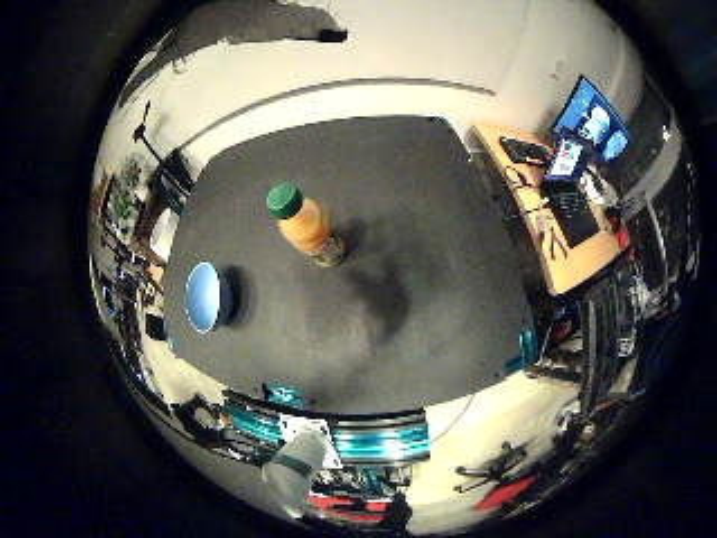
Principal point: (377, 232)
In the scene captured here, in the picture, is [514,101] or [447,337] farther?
[514,101]

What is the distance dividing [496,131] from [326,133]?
2.663ft

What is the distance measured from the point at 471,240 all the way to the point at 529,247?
926 mm

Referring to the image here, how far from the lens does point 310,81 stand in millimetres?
499

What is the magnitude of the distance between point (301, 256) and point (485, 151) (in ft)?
3.586

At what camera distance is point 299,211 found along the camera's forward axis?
19.6 centimetres

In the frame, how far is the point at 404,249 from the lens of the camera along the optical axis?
1.208 feet

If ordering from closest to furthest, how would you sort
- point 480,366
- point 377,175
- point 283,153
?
point 480,366
point 377,175
point 283,153

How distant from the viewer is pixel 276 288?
322 mm

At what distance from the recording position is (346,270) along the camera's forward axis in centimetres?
34.5

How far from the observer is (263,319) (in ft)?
0.935

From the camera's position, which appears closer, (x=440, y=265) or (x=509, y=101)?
(x=440, y=265)

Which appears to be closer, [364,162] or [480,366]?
[480,366]

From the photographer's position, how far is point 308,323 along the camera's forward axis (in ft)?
0.947

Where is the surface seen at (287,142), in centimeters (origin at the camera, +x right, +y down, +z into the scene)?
(-40.8, -34.6, 60.3)

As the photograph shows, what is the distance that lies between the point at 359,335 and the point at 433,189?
39.9cm

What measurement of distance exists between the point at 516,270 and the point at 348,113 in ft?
2.767

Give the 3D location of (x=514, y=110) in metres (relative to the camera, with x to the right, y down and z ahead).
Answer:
(0.686, -0.611, 0.647)

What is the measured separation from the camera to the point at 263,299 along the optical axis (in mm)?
309

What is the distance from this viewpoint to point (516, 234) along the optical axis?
3.261 ft

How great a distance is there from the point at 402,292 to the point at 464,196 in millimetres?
315

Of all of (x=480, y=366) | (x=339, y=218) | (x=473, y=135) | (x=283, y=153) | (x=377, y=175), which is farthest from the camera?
(x=473, y=135)

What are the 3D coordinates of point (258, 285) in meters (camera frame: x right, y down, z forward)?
(-0.294, 0.140, 0.322)
